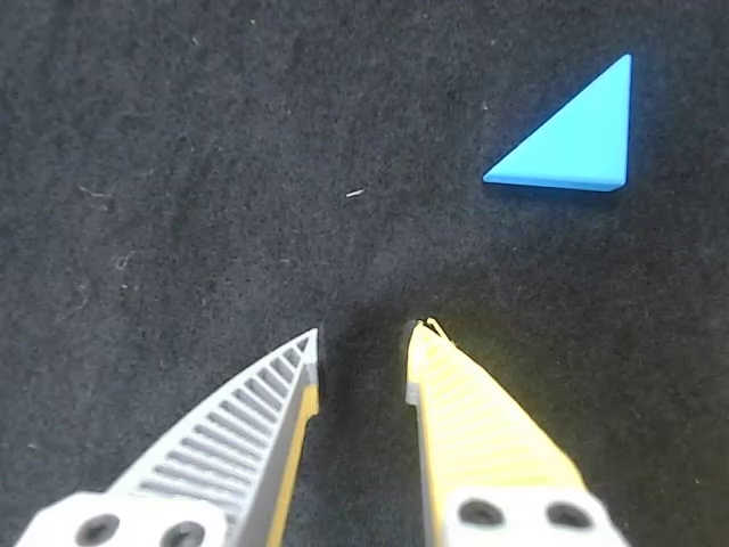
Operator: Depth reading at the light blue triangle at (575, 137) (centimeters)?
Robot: ~12.7 cm
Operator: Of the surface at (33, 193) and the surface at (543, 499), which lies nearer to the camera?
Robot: the surface at (543, 499)
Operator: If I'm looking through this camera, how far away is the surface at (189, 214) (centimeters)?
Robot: ~13.3 cm
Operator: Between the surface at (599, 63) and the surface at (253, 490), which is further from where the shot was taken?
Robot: the surface at (599, 63)
